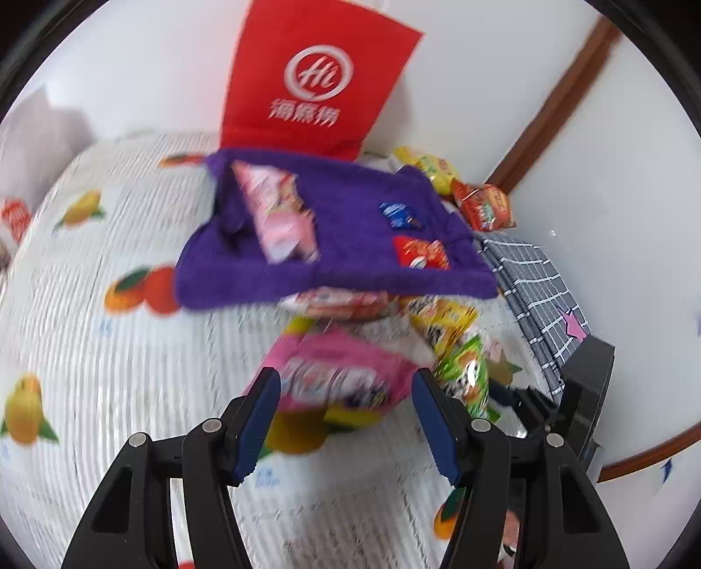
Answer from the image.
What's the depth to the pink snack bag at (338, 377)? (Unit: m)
About 0.150 metres
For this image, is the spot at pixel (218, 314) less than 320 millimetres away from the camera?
Yep
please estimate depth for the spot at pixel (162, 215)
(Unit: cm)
About 22.9 centimetres
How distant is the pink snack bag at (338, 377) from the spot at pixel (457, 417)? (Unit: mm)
About 83 millimetres
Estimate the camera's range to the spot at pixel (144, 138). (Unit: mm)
About 294 millimetres
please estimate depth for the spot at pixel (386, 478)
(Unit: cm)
About 17.0 centimetres
